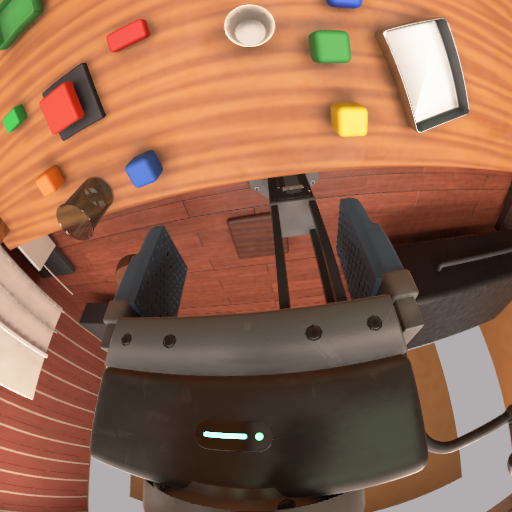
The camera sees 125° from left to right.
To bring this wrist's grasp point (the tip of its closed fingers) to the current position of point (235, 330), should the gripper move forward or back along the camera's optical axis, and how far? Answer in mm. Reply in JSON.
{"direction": "back", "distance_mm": 66}

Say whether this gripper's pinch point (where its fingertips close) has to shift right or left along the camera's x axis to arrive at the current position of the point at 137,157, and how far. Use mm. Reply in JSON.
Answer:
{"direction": "left", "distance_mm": 175}

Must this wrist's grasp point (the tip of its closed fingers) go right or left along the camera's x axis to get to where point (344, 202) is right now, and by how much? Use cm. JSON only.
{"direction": "right", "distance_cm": 4.5}

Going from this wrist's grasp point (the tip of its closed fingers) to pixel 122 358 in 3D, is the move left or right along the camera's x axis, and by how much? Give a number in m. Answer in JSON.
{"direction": "left", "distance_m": 0.043}

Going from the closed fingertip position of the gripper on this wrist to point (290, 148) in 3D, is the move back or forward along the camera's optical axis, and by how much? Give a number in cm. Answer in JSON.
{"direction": "forward", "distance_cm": 18.7}

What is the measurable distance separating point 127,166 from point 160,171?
5.3 centimetres

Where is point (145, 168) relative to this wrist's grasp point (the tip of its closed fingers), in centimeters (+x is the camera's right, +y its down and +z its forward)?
(-15.5, -11.3, 15.9)

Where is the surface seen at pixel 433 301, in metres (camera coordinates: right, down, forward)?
(0.953, 0.244, 0.990)

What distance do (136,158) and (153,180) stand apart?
1.77 inches

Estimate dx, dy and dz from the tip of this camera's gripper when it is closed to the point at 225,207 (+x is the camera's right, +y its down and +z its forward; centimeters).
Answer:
(-18.1, -27.9, 123.9)

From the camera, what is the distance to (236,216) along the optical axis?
1420 millimetres

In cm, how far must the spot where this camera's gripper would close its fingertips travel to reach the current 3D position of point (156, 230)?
5.5

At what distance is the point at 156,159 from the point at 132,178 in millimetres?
46

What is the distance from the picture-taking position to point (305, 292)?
79.85 inches

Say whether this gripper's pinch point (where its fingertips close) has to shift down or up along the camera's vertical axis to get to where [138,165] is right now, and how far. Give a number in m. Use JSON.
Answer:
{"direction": "up", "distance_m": 0.117}

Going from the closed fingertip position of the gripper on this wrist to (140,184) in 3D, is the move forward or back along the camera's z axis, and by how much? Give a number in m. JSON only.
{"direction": "forward", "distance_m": 0.177}

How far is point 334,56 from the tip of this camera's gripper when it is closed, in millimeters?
237

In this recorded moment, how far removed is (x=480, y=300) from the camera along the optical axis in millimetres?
1055

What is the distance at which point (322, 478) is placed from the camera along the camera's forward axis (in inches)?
1.32

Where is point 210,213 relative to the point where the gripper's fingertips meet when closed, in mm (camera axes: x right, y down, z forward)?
(-277, -249, 1269)
